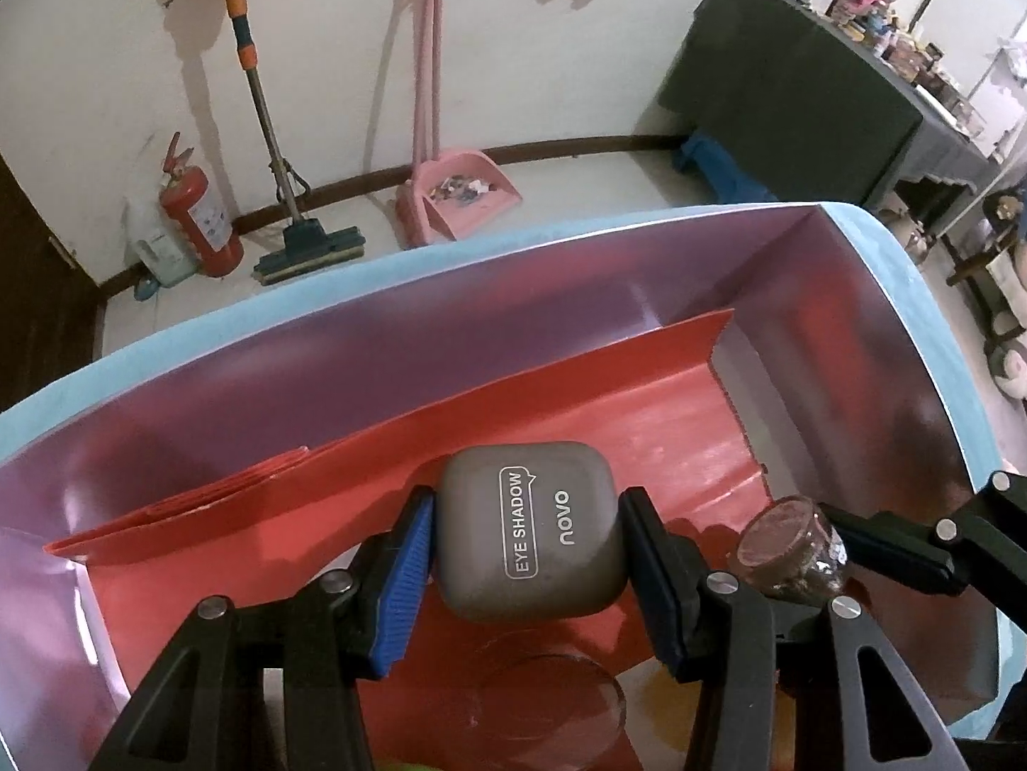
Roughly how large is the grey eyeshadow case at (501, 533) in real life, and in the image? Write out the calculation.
True size ≈ 4.5 cm
Opposite edges: (437, 537), (618, 527)
Size in pixels = √((618 - 437)² + (537 - 527)²) = 181 px
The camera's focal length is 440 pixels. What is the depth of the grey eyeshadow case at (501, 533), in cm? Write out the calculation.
Distance = focal length · true size / size in pixels = 440 · 4.5 / 181 = 10.9 cm
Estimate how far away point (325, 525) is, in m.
0.120
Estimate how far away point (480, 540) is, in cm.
10.2
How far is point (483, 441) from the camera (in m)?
0.135
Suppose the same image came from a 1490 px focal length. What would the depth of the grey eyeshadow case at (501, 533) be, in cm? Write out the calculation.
Distance = focal length · true size / size in pixels = 1490 · 4.5 / 181 = 37.0 cm
